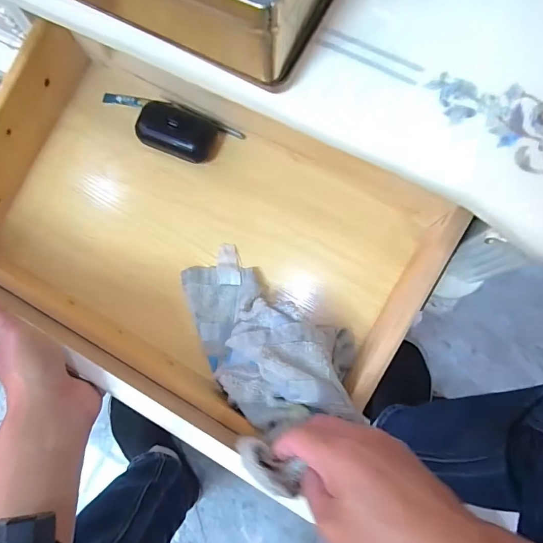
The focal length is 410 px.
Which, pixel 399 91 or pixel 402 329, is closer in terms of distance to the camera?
pixel 399 91

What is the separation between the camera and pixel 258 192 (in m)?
0.469

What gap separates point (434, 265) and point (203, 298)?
0.743 feet

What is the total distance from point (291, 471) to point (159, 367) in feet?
0.565

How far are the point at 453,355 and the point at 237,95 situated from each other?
62.2 cm

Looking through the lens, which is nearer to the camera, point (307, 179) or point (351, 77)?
point (351, 77)

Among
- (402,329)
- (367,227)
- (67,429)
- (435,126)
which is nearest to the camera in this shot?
(67,429)

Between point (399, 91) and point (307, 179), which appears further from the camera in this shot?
point (307, 179)

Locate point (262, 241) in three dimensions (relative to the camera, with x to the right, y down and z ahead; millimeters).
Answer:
(-13, -32, 468)

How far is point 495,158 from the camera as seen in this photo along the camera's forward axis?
0.979 ft

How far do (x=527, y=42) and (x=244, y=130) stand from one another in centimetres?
25.9

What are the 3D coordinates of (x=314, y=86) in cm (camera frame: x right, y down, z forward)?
(2.8, -12.9, 31.0)

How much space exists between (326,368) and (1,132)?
0.412m

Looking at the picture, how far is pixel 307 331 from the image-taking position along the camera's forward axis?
1.219 feet

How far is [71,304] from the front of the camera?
0.411 meters

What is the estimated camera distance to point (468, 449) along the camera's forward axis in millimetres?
438

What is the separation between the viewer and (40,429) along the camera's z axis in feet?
0.815

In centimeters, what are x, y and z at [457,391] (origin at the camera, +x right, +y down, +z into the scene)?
(31.8, 21.3, 73.0)

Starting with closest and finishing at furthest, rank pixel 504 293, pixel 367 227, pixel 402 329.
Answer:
pixel 402 329 < pixel 367 227 < pixel 504 293

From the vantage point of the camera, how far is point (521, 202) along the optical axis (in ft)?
0.977

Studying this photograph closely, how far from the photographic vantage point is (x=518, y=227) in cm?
29.9

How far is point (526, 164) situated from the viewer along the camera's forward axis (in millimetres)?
296

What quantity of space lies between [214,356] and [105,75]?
0.356 m
